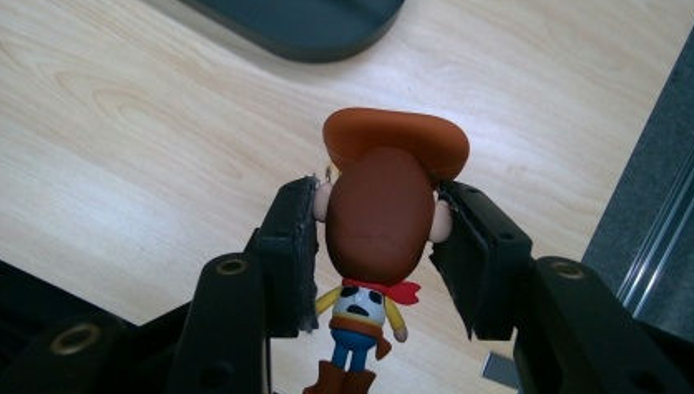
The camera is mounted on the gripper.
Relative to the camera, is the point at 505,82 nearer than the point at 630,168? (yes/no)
yes
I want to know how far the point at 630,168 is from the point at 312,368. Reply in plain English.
As the crow flies, the point at 630,168 to the point at 312,368 is 1057 mm.
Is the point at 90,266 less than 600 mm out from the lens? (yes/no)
yes
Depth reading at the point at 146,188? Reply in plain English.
The depth of the point at 146,188 is 271 mm.
